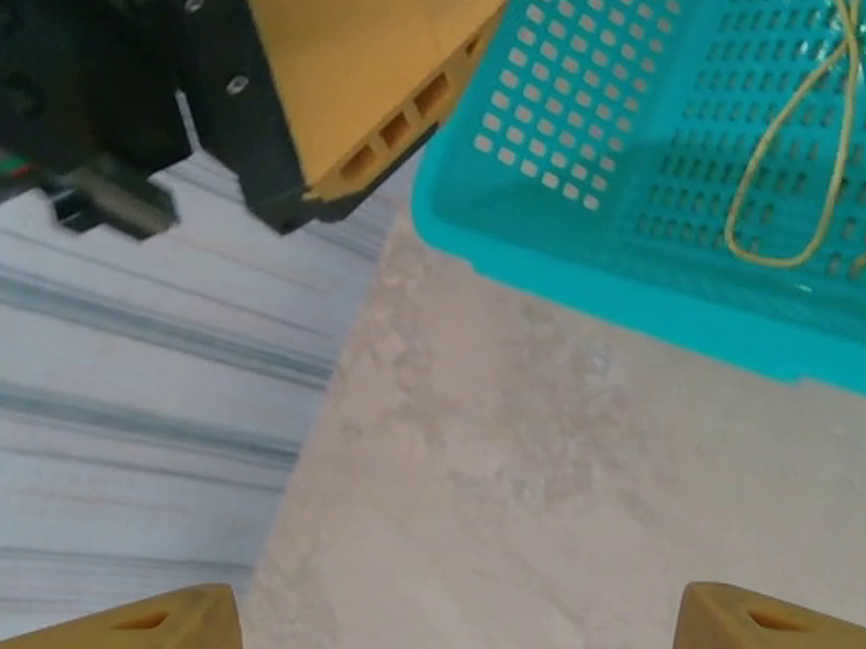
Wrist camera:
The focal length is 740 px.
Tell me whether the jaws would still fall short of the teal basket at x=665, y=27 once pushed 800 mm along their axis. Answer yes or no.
no
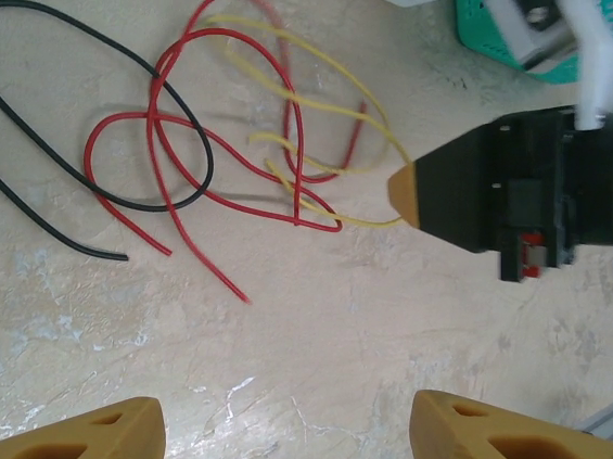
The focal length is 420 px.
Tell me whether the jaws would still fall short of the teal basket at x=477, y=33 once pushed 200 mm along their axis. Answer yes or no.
yes
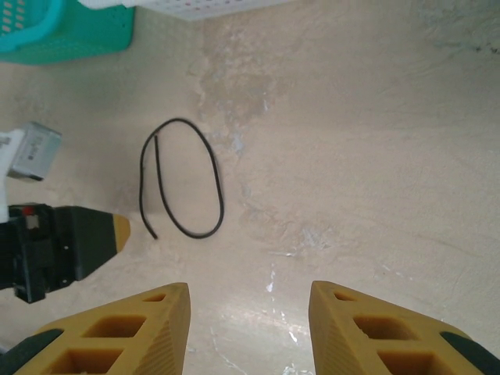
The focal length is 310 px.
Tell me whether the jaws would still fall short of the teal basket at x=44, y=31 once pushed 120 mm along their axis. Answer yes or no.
yes
